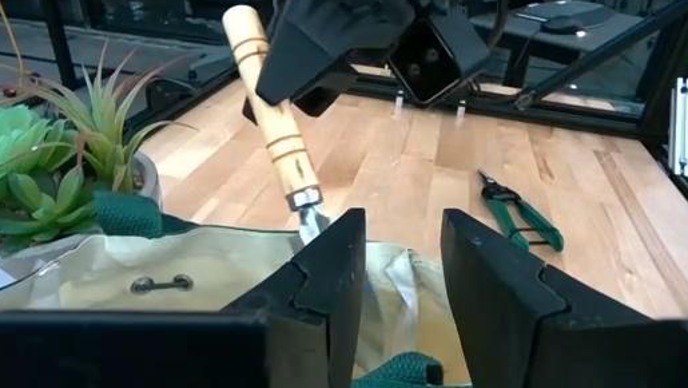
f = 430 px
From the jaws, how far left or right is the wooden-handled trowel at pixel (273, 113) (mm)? 49 mm left
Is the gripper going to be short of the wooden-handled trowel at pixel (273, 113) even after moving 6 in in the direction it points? no
